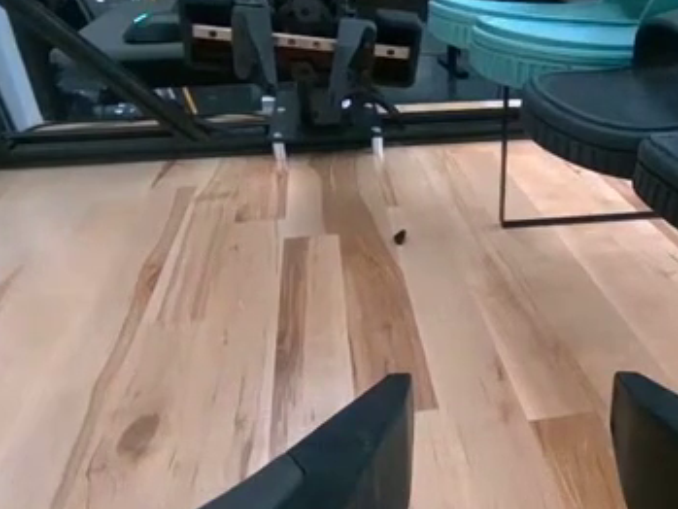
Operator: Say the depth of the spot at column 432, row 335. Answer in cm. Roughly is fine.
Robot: 40
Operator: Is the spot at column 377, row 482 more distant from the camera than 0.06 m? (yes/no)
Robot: yes
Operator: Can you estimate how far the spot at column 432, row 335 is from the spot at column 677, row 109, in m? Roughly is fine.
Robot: 0.23
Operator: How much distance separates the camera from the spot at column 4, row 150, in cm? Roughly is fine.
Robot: 74
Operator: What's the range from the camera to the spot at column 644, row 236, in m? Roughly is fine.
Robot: 0.49
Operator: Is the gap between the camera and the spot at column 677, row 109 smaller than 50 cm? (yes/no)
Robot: yes
